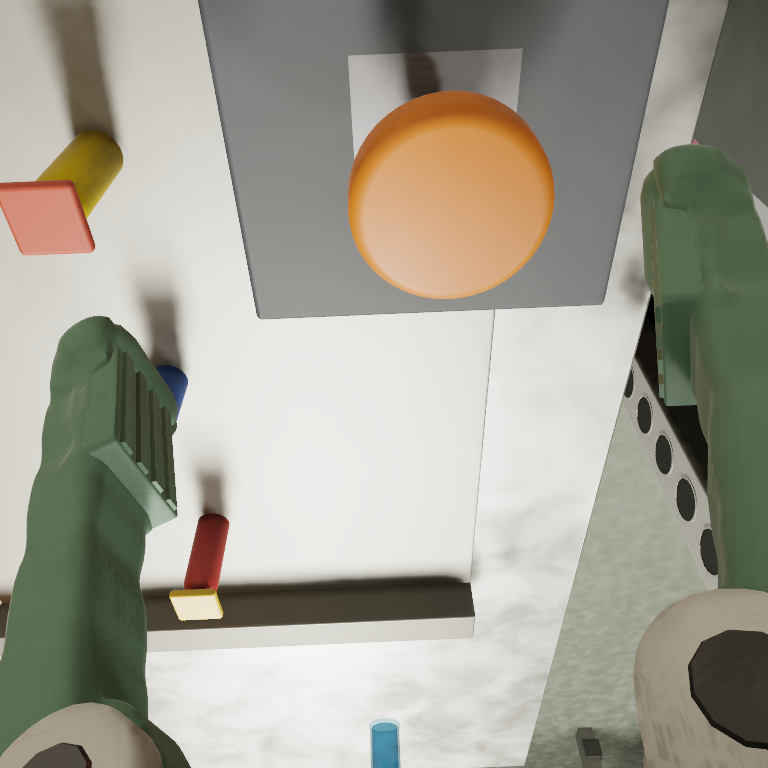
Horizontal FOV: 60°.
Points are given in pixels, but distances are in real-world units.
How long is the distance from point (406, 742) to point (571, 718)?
2.478m

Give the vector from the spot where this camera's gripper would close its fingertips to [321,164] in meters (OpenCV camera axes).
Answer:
(-0.018, -0.046, 0.057)

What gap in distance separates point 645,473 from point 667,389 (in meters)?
1.840

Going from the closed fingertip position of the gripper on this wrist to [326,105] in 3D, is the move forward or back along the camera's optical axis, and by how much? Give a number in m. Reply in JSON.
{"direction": "forward", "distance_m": 0.047}

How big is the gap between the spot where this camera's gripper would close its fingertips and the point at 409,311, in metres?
0.092

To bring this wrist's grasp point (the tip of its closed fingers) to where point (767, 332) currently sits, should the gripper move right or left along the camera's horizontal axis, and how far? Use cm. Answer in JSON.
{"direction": "right", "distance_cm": 4.8}

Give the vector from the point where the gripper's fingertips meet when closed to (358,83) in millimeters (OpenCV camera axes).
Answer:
(-7, -63, 43)

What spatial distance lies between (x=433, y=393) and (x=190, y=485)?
0.527 ft

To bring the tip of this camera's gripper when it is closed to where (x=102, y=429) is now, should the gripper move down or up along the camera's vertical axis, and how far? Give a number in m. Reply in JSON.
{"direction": "down", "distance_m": 0.025}

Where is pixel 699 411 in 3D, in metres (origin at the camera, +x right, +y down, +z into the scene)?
(0.045, 0.004, 0.094)

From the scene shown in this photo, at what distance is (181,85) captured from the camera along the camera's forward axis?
0.254 metres

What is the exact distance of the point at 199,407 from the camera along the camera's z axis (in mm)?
360

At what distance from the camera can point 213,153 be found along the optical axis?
10.68 inches

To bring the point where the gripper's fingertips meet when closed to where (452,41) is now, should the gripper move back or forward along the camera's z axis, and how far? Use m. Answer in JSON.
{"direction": "forward", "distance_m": 0.037}

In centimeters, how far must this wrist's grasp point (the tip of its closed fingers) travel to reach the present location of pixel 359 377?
21.6

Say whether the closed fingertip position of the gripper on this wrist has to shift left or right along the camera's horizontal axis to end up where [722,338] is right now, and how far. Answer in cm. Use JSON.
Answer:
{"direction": "right", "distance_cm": 4.4}

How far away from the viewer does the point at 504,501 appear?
1.417 feet

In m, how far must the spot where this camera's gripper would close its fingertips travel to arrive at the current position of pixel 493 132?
0.042

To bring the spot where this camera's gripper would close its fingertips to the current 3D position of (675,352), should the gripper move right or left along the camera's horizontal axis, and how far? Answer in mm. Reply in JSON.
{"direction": "right", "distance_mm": 43}

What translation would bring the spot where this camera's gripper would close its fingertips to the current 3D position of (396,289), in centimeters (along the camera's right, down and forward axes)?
(0.4, -1.4, 8.6)
